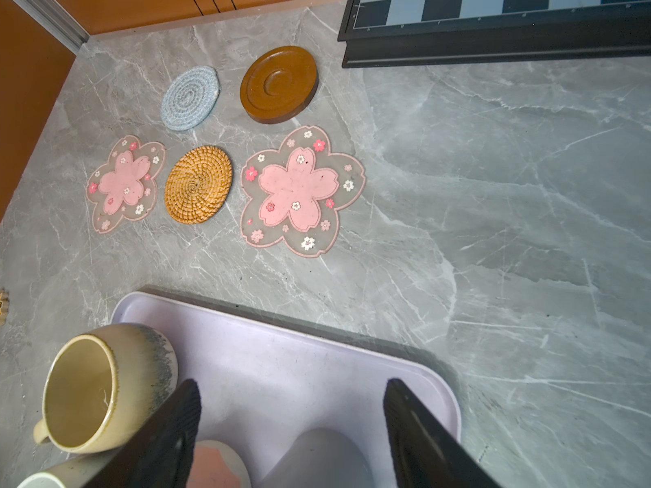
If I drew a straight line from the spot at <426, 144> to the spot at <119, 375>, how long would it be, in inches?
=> 14.0 in
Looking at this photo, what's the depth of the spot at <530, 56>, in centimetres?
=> 30.3 cm
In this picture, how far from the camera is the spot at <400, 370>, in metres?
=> 0.251 m
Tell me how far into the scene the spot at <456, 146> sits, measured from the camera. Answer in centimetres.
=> 29.7 cm
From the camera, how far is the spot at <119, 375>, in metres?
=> 0.209 m
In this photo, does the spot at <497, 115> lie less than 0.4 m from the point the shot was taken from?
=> Yes
